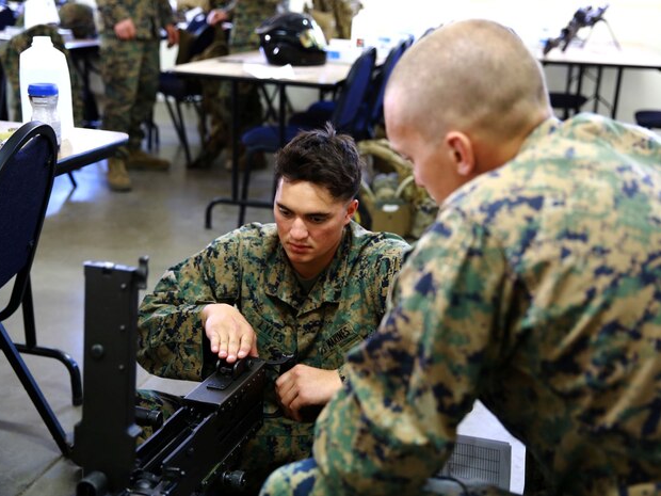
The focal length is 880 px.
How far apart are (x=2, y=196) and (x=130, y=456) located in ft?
3.15

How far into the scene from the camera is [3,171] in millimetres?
1891

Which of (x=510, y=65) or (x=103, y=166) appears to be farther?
(x=103, y=166)

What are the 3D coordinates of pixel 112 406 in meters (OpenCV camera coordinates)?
(-0.29, 0.21, 1.17)

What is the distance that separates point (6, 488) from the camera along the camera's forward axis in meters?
2.21

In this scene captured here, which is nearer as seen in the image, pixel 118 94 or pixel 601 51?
pixel 118 94

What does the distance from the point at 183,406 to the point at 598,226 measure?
2.64ft

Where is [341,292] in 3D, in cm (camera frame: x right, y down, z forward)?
(3, 10, 196)

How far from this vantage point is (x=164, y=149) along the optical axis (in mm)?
6466

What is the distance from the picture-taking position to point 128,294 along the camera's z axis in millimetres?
1116

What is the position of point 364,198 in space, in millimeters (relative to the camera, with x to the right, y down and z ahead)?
(158, -230, 4111)

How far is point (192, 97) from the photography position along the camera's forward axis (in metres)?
6.02

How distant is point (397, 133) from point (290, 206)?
32.1 inches

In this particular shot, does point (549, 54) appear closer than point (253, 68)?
No

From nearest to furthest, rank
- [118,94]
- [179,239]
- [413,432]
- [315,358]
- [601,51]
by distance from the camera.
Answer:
1. [413,432]
2. [315,358]
3. [179,239]
4. [118,94]
5. [601,51]

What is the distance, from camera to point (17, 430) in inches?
97.7

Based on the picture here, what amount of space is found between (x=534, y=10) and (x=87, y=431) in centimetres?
680

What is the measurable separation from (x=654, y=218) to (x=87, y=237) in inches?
143

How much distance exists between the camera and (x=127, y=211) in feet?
15.6

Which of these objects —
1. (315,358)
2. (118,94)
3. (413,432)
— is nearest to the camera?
(413,432)

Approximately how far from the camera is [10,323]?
3209 mm

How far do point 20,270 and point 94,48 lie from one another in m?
4.22

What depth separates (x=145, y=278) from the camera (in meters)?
1.11
